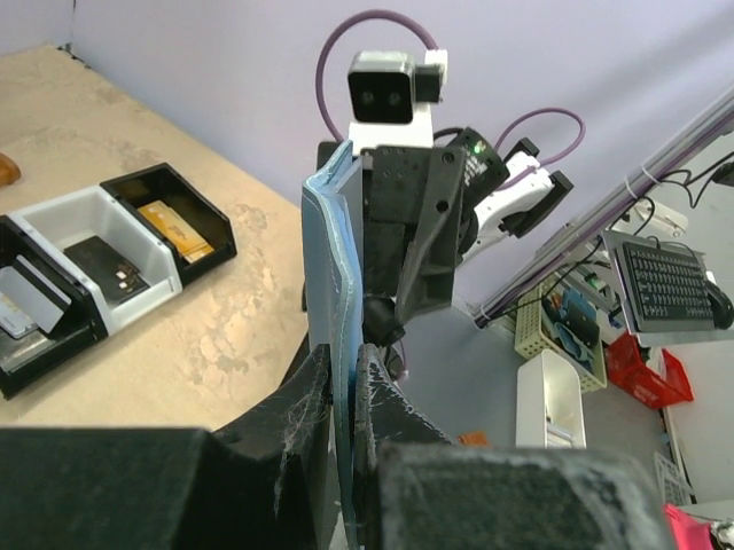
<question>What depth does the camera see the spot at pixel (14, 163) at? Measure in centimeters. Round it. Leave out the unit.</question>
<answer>62</answer>
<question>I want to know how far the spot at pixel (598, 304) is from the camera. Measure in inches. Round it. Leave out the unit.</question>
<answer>55</answer>
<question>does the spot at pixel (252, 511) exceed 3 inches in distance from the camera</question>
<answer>nope</answer>
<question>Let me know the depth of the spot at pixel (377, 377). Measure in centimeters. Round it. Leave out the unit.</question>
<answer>11</answer>
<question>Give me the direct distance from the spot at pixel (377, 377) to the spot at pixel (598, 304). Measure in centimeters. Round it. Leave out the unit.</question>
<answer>147</answer>
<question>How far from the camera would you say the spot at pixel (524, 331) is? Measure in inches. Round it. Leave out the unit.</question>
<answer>40</answer>
